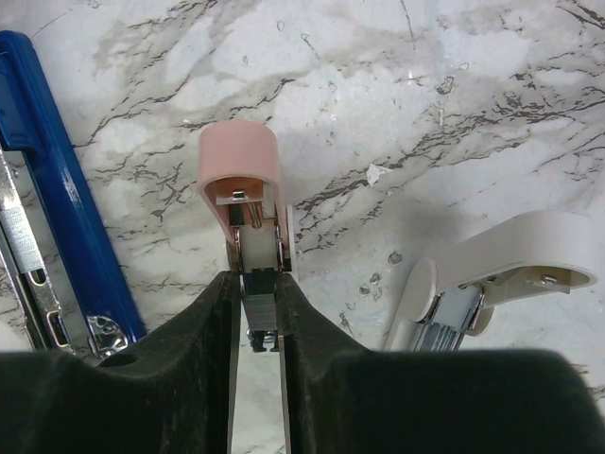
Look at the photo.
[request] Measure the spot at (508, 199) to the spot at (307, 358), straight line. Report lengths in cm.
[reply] Approx. 13.8 centimetres.
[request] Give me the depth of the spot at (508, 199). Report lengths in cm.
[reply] Approx. 17.6 centimetres.
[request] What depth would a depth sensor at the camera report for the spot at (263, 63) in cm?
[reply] Approx. 16.3 centimetres.
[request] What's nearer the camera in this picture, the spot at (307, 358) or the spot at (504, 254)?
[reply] The spot at (307, 358).
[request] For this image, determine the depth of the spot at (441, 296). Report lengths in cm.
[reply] Approx. 15.9 centimetres.
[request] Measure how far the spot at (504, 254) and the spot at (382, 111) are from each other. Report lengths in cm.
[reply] Approx. 7.7 centimetres.
